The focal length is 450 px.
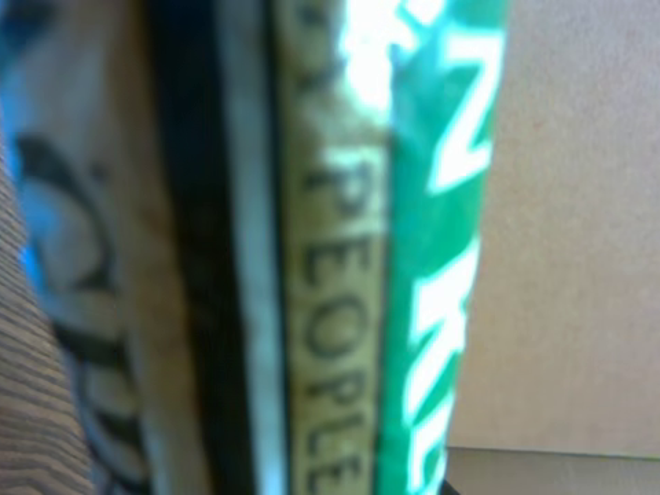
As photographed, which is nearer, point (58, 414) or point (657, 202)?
point (58, 414)

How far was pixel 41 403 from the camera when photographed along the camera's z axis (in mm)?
143

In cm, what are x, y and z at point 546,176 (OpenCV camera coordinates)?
(12.2, -4.0, 26.6)

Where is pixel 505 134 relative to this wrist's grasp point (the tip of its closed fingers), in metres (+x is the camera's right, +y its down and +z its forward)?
(0.102, -0.095, 0.151)

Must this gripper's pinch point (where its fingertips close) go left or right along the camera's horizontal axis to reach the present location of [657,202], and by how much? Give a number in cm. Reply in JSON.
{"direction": "right", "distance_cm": 19.9}

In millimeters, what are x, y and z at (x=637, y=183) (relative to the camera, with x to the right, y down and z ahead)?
(171, -36, 266)

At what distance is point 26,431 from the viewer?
137mm

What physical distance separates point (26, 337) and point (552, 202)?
0.280m

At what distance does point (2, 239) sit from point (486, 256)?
11.27 inches

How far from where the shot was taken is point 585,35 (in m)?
0.204

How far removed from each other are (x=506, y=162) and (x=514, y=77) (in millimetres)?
53

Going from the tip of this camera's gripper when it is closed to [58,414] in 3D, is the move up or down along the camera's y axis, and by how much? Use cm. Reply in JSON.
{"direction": "down", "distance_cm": 2.5}

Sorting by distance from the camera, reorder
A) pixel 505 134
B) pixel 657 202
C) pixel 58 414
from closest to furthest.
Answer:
pixel 58 414 < pixel 505 134 < pixel 657 202

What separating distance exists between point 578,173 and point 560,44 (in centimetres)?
8.3

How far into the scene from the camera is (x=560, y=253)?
0.318 m

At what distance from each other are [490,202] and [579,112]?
0.070m

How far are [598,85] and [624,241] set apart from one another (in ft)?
0.413

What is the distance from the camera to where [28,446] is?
136 millimetres

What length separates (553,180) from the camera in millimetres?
269

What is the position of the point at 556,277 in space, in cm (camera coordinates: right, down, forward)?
(16.2, 2.1, 33.8)

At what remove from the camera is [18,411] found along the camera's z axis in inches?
5.29

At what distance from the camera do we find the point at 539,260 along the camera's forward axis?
0.325 meters

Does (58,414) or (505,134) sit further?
(505,134)

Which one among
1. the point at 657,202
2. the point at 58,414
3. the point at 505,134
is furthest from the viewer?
the point at 657,202

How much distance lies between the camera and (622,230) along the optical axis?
297 millimetres
